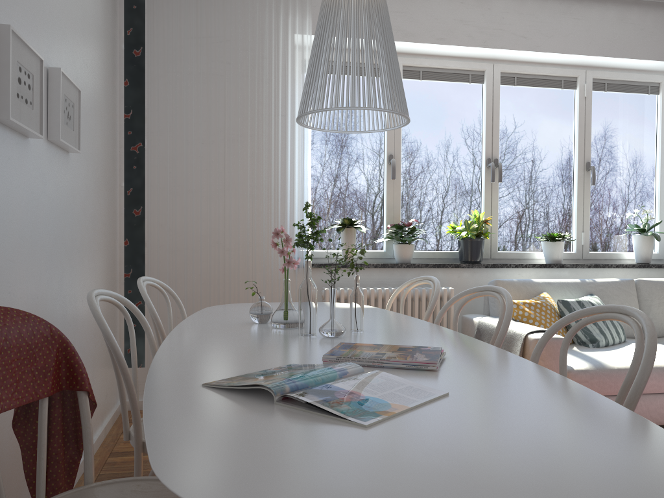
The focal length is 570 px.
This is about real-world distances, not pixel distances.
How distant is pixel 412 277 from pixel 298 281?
31.7 inches

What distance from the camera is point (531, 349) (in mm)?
2965

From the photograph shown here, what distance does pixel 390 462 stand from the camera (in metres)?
0.75

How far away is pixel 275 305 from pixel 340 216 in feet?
5.21

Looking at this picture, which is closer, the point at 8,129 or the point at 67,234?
the point at 8,129

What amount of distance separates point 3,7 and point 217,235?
2052 mm

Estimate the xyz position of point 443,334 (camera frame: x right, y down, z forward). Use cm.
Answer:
(36, 24, 183)

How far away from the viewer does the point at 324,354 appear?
1.37 meters

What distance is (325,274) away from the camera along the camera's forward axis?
12.7ft

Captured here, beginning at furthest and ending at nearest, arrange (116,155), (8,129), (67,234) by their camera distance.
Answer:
(116,155) → (67,234) → (8,129)

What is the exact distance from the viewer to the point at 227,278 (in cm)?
369

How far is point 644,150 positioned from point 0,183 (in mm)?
4528

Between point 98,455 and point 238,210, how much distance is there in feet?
5.35

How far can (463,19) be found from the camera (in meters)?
3.99

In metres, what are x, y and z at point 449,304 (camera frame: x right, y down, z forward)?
(0.43, 0.17, 2.10)

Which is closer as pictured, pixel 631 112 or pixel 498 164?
pixel 498 164

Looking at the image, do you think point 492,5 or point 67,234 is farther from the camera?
point 492,5

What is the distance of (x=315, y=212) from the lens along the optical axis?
4094 mm

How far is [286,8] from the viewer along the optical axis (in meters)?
3.69

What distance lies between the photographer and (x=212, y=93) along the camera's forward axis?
361 centimetres

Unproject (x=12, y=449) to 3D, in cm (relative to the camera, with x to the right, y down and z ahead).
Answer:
(-101, 60, 182)

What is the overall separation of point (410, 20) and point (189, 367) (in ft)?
10.9

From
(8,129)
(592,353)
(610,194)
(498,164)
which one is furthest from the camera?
(610,194)
